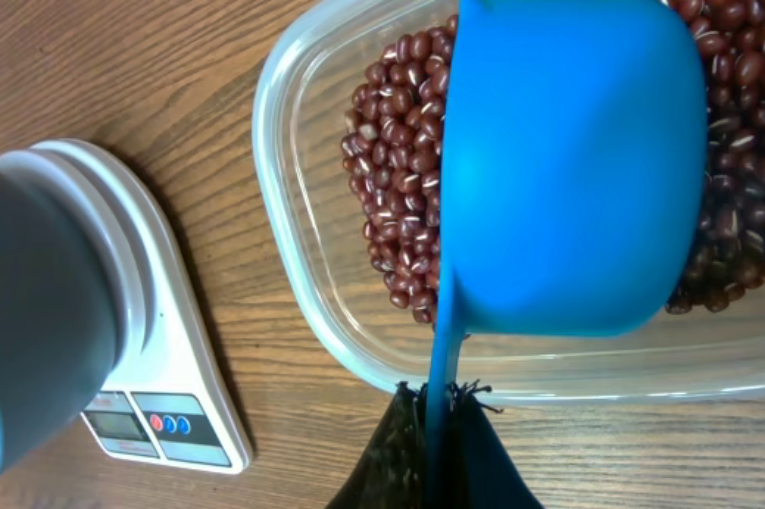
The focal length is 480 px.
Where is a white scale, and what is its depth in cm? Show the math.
Location: (162, 419)
Edge pixels: (60, 139), (179, 467)
Apparent span = sqrt((179 - 60)^2 + (467 - 139)^2) = 349 px
True span ≈ 21.8 cm
Depth = focal length * true span / apparent span = 480 * 21.8 / 349 = 30.0 cm
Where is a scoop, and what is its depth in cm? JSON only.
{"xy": [574, 146], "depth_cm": 8.8}
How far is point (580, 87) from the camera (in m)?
0.09
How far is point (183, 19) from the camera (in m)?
0.24
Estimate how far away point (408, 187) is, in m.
0.15
